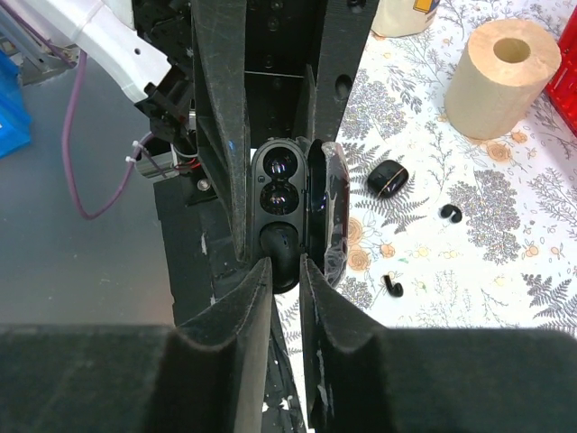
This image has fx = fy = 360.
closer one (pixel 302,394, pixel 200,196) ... Pixel 302,394
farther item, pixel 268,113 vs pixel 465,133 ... Pixel 465,133
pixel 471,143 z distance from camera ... 0.495 meters
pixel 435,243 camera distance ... 0.450 meters
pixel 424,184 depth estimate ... 0.481 meters
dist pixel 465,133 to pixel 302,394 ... 0.409 meters
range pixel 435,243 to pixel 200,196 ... 0.326 meters
